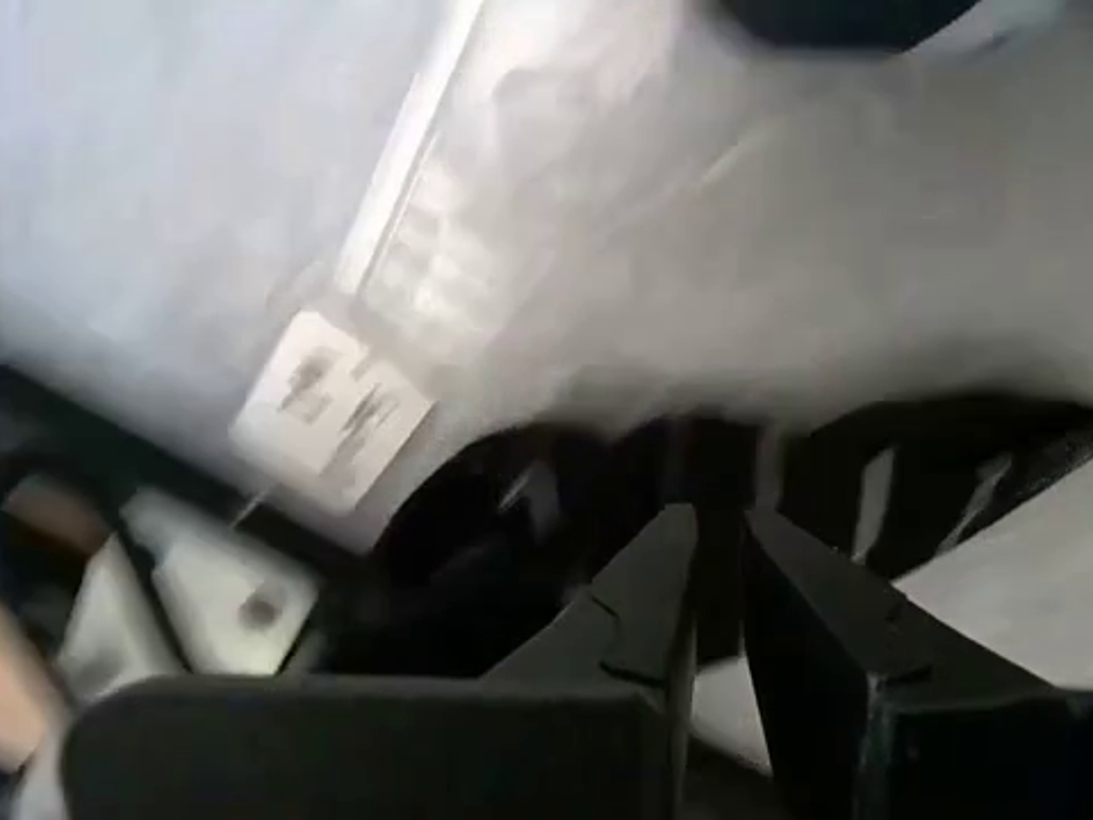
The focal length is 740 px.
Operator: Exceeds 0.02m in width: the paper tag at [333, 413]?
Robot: yep
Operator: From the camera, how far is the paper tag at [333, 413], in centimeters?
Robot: About 16.0cm.
